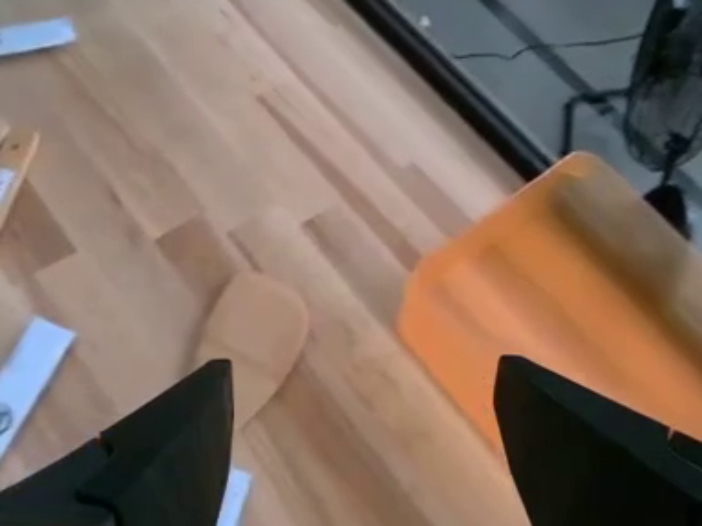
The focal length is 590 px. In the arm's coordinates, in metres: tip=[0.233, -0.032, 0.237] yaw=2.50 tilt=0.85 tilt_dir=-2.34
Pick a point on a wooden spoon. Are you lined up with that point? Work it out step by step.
Wooden spoon: pixel (253, 331)
Where the gripper would land, going straight down: (269, 517)
Error right in the picture ≈ -0.015 m
Error up in the picture ≈ 0.112 m
Picture right, in the arm's axes = (cos(yaw), sin(yaw)) = (cos(2.50), sin(2.50)) = (-0.801, 0.598)
Picture up, in the arm's axes = (-sin(yaw), cos(yaw)) = (-0.598, -0.801)
Move = error right · picture right + error up · picture up = -0.015 · (-0.801, 0.598) + 0.112 · (-0.598, -0.801) = (-0.055, -0.099) m
Target = tip + move = (0.233, -0.032) + (-0.055, -0.099) = (0.178, -0.131) m
Distance to move = √((-0.055)² + (-0.099)²) = 0.113 m
Lined up (within 0.02 m)? 0.113 ≥ 0.02, so no
